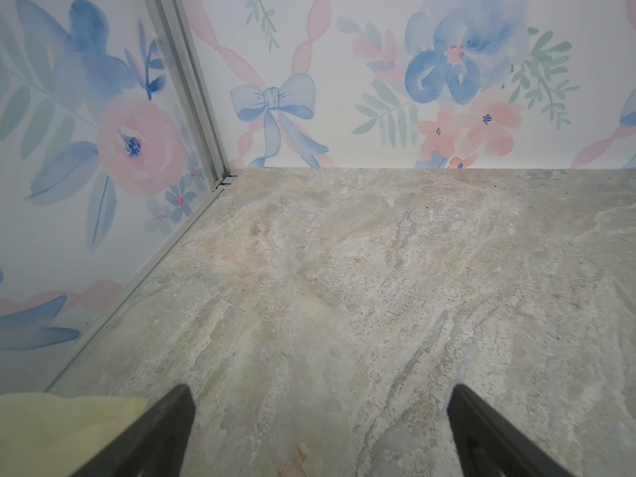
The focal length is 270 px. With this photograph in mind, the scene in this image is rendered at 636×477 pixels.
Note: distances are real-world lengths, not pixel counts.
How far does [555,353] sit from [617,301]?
83 millimetres

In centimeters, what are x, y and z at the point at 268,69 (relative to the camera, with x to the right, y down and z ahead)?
(-7.4, -23.9, 40.9)

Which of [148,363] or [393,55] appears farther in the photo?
[393,55]

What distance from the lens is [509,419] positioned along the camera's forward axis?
6.09 inches

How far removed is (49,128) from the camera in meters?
0.261

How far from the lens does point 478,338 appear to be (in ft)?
0.636

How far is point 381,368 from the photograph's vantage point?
0.185m

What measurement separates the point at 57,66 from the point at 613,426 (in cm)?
50.9

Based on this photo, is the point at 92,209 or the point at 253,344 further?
the point at 92,209

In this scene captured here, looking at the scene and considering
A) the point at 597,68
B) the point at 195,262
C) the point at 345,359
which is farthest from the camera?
the point at 597,68

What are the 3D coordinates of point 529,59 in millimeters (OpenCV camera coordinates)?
(276, -219, 344)

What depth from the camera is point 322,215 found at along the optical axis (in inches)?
13.16

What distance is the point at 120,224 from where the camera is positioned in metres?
0.334

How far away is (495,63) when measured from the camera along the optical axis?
35.3 centimetres

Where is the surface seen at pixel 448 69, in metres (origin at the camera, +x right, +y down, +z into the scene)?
(0.180, -0.218, 0.367)

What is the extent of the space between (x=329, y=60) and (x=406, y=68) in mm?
109

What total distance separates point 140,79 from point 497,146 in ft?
1.677

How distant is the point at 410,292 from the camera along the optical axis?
0.232 meters

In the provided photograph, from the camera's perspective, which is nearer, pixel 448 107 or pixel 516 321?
pixel 516 321

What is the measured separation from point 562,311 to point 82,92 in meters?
0.490

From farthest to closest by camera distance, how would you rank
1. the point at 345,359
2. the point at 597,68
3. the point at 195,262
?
1. the point at 597,68
2. the point at 195,262
3. the point at 345,359

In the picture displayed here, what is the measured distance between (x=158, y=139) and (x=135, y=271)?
176 millimetres

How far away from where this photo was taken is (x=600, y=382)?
16.4 cm
